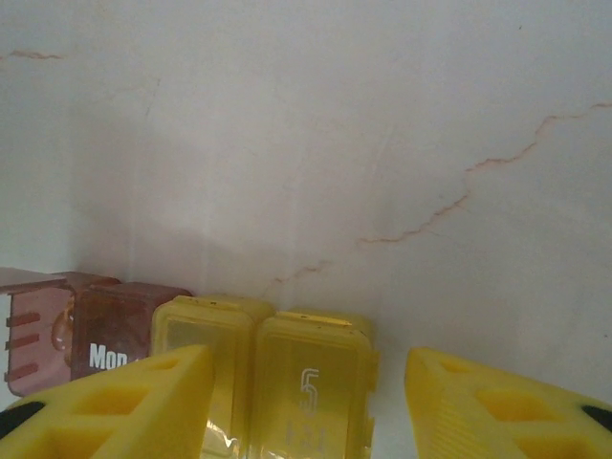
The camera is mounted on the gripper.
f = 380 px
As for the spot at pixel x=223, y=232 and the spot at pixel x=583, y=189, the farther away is the spot at pixel x=223, y=232.
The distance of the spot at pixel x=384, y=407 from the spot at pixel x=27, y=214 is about 148mm.
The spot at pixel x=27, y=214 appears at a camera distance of 145mm.
